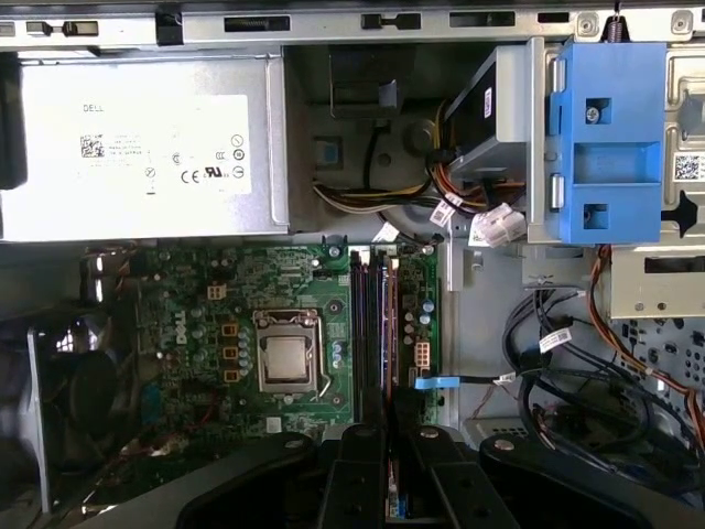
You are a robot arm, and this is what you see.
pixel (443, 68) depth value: 23 centimeters.
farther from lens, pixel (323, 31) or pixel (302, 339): Pixel (302, 339).
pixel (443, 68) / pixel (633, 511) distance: 22 centimeters.
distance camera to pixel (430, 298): 34 centimeters.
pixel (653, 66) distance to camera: 18 centimeters.
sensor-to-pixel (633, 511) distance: 8 centimeters.
